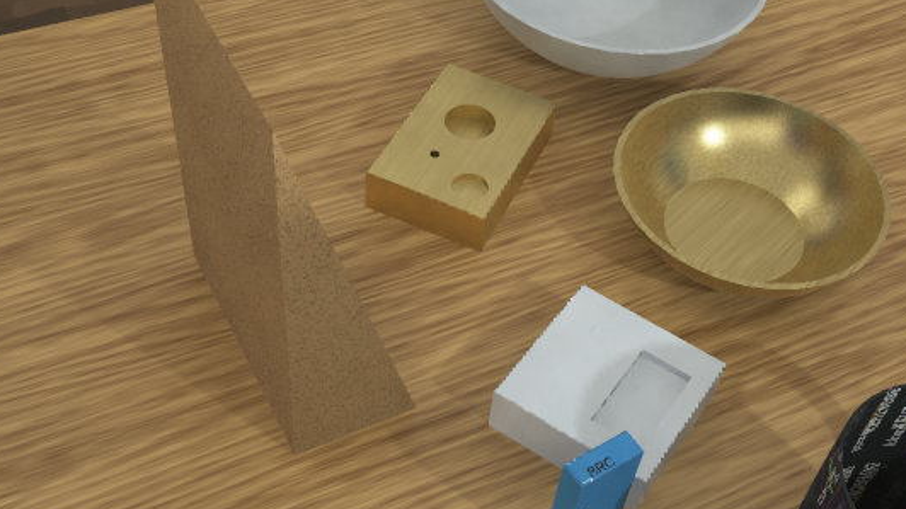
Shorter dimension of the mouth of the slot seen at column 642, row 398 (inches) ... 0.9
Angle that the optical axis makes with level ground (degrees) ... 49
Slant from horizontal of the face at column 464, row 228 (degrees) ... 90
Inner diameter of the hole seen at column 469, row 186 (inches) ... 0.7
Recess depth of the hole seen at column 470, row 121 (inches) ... 0.3
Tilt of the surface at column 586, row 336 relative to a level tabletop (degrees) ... 0
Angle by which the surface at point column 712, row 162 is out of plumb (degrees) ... 53
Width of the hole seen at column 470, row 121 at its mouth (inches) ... 0.9
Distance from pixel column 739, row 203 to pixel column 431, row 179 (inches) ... 5.9
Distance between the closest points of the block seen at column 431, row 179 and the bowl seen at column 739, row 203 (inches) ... 1.6
